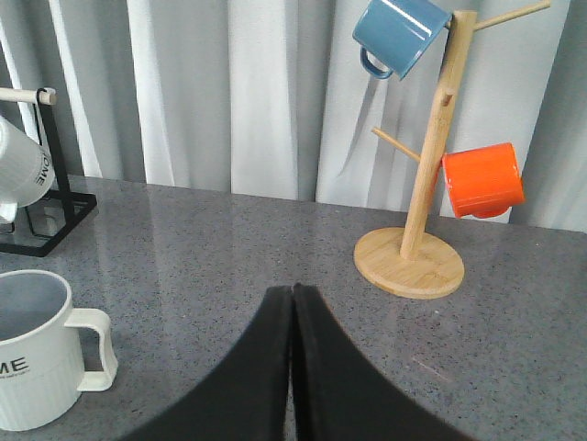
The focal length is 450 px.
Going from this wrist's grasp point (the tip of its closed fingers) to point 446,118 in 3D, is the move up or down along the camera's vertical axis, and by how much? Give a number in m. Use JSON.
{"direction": "up", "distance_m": 0.123}

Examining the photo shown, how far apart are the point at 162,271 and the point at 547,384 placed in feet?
1.336

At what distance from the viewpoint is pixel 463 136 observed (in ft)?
1.980

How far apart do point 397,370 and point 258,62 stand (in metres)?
0.407

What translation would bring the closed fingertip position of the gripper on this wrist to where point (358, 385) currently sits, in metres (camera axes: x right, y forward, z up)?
(0.008, -0.046, 0.005)

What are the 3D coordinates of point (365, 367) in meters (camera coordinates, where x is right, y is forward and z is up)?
(0.013, 0.077, -0.027)

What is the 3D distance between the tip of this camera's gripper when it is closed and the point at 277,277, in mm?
412

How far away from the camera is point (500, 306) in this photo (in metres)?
0.503

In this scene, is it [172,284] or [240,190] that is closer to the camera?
[172,284]

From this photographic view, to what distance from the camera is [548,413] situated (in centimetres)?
39.0

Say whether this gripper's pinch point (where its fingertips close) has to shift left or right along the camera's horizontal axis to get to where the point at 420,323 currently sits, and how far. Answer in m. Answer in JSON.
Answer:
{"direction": "right", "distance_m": 0.132}

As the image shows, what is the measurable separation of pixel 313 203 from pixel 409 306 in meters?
0.240

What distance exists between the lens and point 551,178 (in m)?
0.628

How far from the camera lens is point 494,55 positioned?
54.3cm

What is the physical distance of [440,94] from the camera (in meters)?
0.443

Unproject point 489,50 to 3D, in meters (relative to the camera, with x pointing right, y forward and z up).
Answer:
(0.236, 0.542, 0.189)

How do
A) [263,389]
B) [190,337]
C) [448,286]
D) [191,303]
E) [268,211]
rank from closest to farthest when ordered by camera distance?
[263,389] < [190,337] < [191,303] < [448,286] < [268,211]

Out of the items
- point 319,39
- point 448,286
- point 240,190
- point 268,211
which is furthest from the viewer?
point 240,190

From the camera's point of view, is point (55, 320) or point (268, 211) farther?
point (268, 211)

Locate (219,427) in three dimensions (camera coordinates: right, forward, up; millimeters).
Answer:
(-9, 60, -29)

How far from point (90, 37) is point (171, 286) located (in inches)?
14.45

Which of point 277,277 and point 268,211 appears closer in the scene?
point 277,277

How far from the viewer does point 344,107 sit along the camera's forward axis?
1.976 ft

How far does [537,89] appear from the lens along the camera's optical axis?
548 mm

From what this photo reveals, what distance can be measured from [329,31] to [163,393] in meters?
0.460

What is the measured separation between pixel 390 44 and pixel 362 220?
0.282 m

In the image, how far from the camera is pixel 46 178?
0.525 metres
